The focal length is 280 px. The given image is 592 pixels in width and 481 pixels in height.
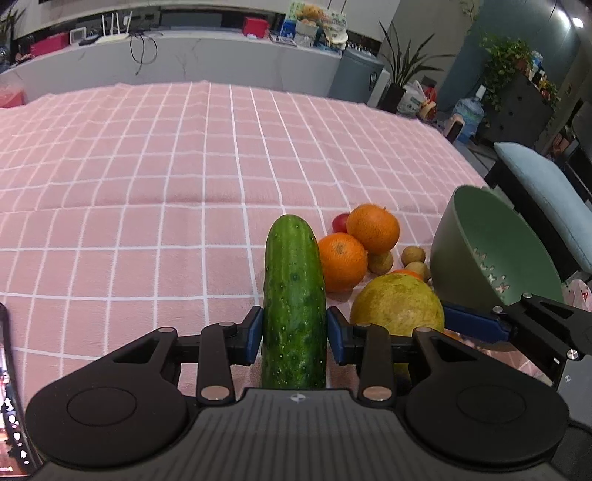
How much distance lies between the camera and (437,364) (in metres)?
0.068

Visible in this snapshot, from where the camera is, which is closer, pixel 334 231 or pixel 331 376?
pixel 331 376

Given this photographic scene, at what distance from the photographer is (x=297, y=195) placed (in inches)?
11.94

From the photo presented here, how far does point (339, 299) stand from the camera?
0.235 meters

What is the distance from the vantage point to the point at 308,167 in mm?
346

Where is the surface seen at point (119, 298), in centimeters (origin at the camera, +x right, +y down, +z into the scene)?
(-13.8, 4.0, 18.0)

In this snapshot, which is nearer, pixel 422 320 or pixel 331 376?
pixel 422 320

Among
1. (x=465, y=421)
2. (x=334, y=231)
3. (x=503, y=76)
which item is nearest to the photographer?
(x=465, y=421)

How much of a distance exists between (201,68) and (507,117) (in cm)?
283.7

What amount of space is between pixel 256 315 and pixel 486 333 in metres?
0.135

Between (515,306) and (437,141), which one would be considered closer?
(515,306)

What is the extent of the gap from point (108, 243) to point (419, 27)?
7.871 feet

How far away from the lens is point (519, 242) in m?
0.280

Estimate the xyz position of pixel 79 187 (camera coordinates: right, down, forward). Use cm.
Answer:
(-23.8, -6.5, 22.8)

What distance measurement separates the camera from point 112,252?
20.0 cm

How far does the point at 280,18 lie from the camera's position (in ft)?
4.417

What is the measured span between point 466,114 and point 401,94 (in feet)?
2.244

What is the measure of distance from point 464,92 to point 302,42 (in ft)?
5.750

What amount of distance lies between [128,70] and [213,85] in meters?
1.250

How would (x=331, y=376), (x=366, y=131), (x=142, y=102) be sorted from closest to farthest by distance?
1. (x=331, y=376)
2. (x=142, y=102)
3. (x=366, y=131)

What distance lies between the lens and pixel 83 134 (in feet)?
0.928

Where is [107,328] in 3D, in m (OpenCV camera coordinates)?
(-0.140, 0.061, 0.163)

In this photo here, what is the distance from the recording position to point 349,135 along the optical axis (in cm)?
44.2
